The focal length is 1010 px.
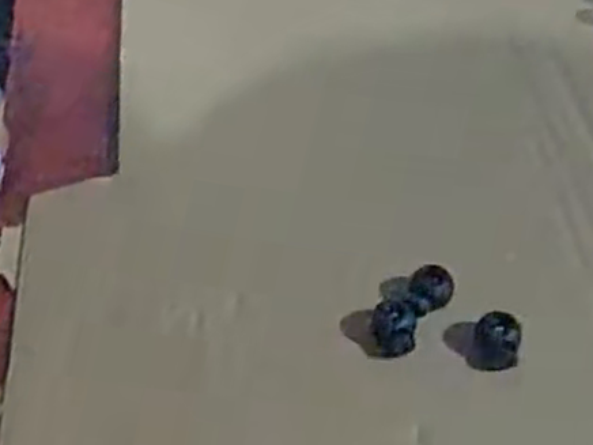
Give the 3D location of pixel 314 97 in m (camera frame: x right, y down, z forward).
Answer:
(0.009, -0.060, 0.481)

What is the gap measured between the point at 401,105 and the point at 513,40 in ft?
0.21

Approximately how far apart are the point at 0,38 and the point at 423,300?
683mm

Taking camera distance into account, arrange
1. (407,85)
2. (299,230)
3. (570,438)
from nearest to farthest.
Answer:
(570,438) < (299,230) < (407,85)

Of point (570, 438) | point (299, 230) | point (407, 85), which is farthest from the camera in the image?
point (407, 85)

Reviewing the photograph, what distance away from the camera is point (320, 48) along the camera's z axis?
0.49 meters

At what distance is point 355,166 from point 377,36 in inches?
2.96

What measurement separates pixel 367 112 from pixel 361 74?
0.02 meters

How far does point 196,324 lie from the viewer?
361 mm

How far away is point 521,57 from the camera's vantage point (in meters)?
0.47

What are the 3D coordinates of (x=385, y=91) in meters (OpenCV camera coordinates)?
(0.043, -0.062, 0.478)

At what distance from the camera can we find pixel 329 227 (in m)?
0.43

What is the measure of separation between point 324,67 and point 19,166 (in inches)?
6.01

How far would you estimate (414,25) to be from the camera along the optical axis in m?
0.49

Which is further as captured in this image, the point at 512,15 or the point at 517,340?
the point at 512,15

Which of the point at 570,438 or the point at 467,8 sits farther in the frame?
the point at 467,8

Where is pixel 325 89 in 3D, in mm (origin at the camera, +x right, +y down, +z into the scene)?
(14, -64, 480)

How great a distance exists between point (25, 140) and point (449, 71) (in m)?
0.20

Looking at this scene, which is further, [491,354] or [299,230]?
[299,230]

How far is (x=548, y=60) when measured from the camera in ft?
1.53

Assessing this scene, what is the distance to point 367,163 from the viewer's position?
0.46m

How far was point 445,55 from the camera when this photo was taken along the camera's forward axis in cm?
48.1

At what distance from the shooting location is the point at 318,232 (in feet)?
1.41
